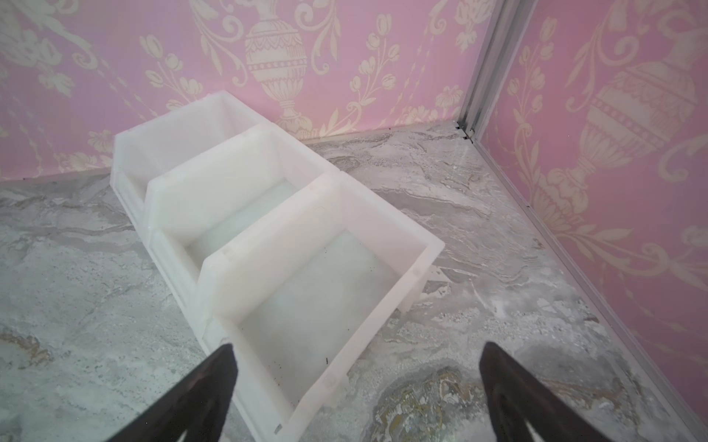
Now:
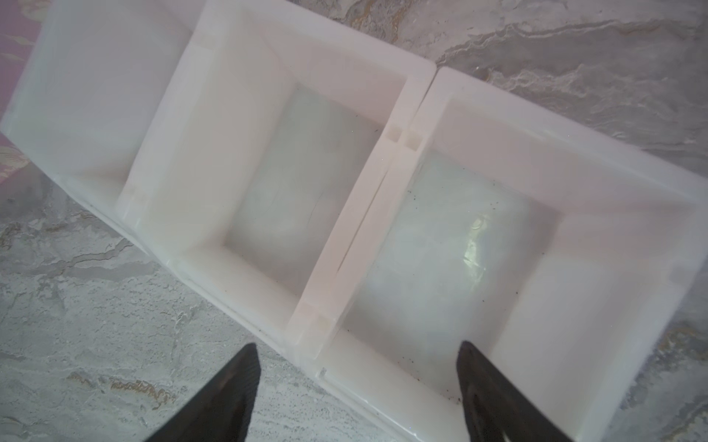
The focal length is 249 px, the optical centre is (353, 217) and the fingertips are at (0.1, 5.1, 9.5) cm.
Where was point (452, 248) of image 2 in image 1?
[336, 288]
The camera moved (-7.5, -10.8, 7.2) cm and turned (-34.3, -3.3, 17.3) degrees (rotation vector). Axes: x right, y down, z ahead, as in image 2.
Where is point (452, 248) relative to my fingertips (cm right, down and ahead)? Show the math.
Match in image 1: (336, 288)
Lens distortion: small
With the camera's turn undone = (336, 288) rotated by (34.3, 3.3, -17.3) degrees = (349, 136)
Shift in y = 136 − 248 = -112 px
Pixels from centre = 136 − 217 = -81 px
Depth = (focal length × move down − pixels from centre × move ahead) ÷ shift = (249 × (-10.8) − (-81) × 7.2) ÷ (-112) = (-2689.2 − (-583.2)) ÷ (-112) = -2106 ÷ (-112) = 18.8 cm
Right of the camera ≈ 7.4 cm
Down from the camera ≈ 2.2 cm
From the fingertips = (right, down, depth) − fingertips = (7.4, 2.2, 18.8) − (0.1, 5.1, 9.5) = (7.3, -2.9, 9.3) cm
Between the fingers? no
